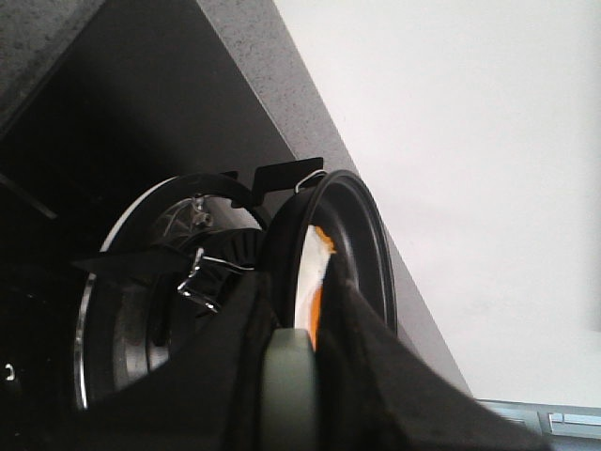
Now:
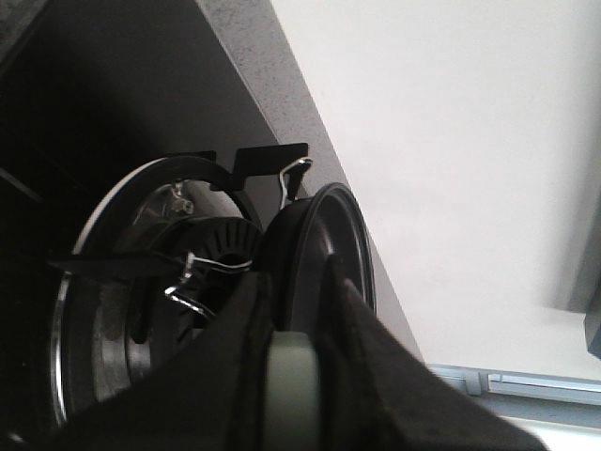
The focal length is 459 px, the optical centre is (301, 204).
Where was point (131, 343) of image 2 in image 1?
[152, 346]
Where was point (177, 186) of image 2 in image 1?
[198, 201]
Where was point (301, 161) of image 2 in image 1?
[316, 173]
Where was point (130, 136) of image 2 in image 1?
[153, 155]
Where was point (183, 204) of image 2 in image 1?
[203, 217]
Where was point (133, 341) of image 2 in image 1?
[154, 344]
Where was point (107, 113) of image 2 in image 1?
[130, 134]
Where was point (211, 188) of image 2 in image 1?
[232, 205]
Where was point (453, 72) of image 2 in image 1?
[470, 89]
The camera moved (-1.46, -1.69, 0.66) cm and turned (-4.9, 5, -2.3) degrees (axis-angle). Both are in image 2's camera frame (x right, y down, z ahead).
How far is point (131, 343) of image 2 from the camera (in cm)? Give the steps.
Same point in image 1: (152, 346)
Lens distortion: small
With the camera's turn undone = (152, 346) rotated by (4.9, -5, 2.3) degrees = (105, 301)
Shift in y = 301 - 343 = -42 px
Pixels from centre = 301 - 204 = 97 px
Depth = (focal length * move down - pixels from centre * move ahead) / shift = (459 * (-1.69) - 97 * 0.66) / (-42) = (-775.71 - 64.02) / (-42) = -839.73 / (-42) = 20.0 cm
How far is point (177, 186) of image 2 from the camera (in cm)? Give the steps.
Same point in image 1: (198, 201)
Lens distortion: small
With the camera's turn undone = (198, 201) rotated by (4.9, -5, 2.3) degrees = (155, 156)
Shift in y = 156 - 186 = -30 px
Pixels from centre = 156 - 204 = -48 px
Depth = (focal length * move down - pixels from centre * move ahead) / shift = (459 * (-1.69) - (-48) * 0.66) / (-30) = (-775.71 - (-31.68)) / (-30) = -744.03 / (-30) = 24.8 cm
